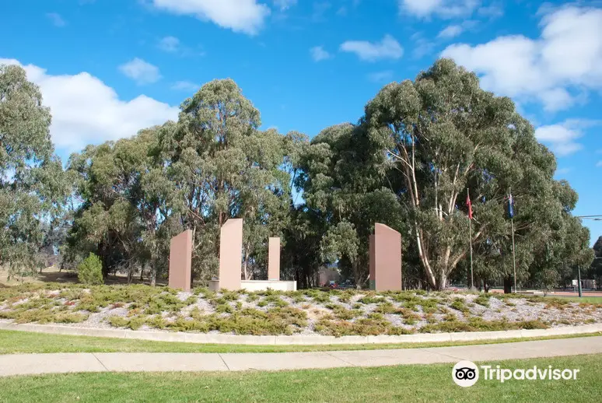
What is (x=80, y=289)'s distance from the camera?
19.6 m

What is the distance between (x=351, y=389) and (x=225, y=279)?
14.9m

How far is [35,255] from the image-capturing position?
30.6 m

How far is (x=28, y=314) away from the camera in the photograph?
1470cm

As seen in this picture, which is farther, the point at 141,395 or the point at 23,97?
the point at 23,97

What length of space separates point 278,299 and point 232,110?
72.9 ft

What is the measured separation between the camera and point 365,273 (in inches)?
1480

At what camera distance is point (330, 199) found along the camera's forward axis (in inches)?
1357

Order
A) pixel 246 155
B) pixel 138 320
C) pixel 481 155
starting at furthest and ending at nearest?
pixel 246 155 → pixel 481 155 → pixel 138 320

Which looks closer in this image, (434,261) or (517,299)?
(517,299)

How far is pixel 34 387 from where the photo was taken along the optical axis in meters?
6.29

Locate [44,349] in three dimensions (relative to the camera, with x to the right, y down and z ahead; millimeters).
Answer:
(-5183, 2996, 9508)

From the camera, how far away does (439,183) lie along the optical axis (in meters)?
29.8

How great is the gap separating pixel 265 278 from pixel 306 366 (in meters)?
39.7

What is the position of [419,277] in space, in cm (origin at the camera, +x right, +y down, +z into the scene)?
(920, 588, 3647)

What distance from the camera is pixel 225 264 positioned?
21.0m

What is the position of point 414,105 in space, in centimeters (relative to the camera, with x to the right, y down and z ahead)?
(702, -596, 2916)

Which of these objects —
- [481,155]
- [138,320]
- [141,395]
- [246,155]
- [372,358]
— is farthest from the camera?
[246,155]

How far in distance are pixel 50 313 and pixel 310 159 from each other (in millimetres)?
26005

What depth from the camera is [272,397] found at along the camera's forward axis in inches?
237

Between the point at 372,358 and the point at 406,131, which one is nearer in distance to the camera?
the point at 372,358

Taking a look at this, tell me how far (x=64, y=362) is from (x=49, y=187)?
25567 mm

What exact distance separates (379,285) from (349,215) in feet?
47.5
